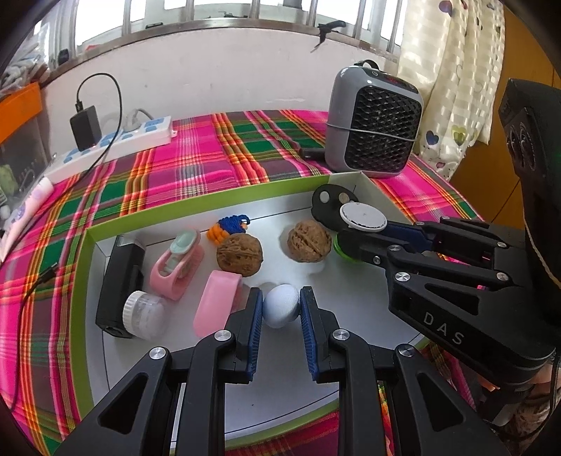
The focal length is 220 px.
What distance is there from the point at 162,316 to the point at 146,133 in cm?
27.2

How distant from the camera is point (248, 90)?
402 mm

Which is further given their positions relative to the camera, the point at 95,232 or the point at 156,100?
the point at 156,100

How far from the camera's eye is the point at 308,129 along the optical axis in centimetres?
33.9

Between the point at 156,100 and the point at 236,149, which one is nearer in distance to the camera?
the point at 236,149

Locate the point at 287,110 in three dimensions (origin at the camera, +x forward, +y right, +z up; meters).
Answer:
(0.413, 0.015, 0.280)

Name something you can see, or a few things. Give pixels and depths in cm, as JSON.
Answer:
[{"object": "plaid cloth", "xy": [196, 158], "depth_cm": 24.3}, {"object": "pale blue egg", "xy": [280, 306], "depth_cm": 10.6}]

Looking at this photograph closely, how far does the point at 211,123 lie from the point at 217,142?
0.089 m

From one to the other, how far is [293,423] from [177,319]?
0.090 metres

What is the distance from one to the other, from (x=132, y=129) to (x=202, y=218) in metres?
0.258

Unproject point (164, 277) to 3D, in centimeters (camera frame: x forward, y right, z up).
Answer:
(11.3, -6.8, -2.3)

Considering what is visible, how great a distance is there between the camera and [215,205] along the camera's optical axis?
150 mm

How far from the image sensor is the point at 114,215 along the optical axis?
0.547ft

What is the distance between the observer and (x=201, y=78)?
34.2cm

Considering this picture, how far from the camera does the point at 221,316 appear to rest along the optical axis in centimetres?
10.0

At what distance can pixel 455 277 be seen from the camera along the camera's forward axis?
0.071 meters

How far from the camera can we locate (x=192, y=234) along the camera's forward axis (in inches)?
5.27

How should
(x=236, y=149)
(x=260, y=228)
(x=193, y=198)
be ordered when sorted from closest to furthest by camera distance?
(x=193, y=198)
(x=260, y=228)
(x=236, y=149)
